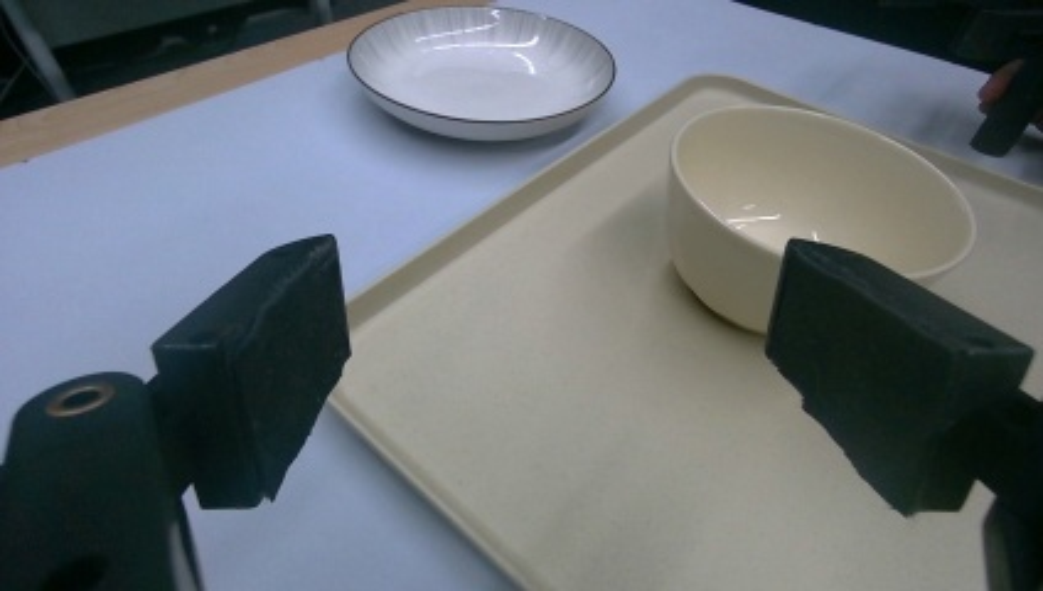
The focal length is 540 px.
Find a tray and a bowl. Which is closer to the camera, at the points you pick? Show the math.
Tray: at (589, 417), depth ≈ 21.2 cm
Bowl: at (783, 173), depth ≈ 27.5 cm
Compare the depths: 21.2 < 27.5
Closer to the camera: tray
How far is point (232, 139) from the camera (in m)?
0.333
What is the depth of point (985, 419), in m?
0.065
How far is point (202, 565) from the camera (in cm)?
16.8
